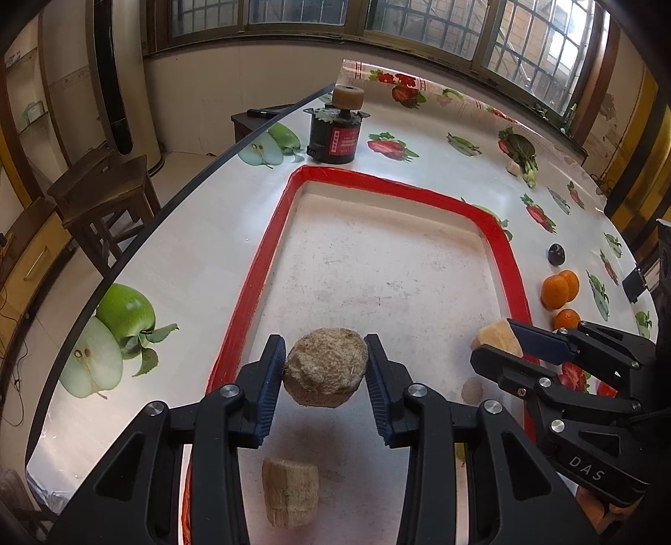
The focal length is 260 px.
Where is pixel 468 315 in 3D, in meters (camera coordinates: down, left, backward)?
(0.032, -0.115, -0.179)

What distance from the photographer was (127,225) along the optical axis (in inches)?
43.98

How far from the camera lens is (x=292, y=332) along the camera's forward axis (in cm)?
15.8

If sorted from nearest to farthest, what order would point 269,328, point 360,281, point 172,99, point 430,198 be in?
point 269,328 → point 360,281 → point 430,198 → point 172,99

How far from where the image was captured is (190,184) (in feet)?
0.684

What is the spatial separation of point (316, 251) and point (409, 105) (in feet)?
1.495

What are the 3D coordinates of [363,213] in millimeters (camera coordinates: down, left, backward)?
(-56, -37, -229)

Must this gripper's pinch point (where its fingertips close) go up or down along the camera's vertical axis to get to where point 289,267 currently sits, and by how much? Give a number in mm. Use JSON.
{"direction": "up", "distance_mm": 40}

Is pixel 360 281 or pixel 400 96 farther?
pixel 400 96

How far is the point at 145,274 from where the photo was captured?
15.3cm

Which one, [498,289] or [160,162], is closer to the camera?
[498,289]

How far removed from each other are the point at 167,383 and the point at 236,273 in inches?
3.53

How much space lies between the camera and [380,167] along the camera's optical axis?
290mm

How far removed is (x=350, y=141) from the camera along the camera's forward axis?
0.860 ft

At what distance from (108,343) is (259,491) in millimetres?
130

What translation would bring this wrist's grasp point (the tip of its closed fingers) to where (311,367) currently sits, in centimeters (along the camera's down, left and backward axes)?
(0.0, 0.4, 3.6)

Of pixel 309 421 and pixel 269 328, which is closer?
pixel 309 421

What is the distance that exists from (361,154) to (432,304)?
0.706 ft

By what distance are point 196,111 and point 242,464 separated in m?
1.846

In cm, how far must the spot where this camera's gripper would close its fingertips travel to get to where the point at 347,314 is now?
4.4

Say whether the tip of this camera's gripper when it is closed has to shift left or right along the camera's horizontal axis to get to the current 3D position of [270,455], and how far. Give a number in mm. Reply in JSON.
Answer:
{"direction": "left", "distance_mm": 28}

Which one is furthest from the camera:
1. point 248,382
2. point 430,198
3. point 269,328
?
point 430,198

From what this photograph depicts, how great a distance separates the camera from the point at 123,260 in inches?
5.99

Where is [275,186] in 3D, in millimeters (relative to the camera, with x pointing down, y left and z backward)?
(-86, 46, -238)

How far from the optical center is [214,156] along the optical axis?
5.217 feet

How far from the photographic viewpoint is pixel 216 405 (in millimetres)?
68

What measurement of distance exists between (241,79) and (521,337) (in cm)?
159.8
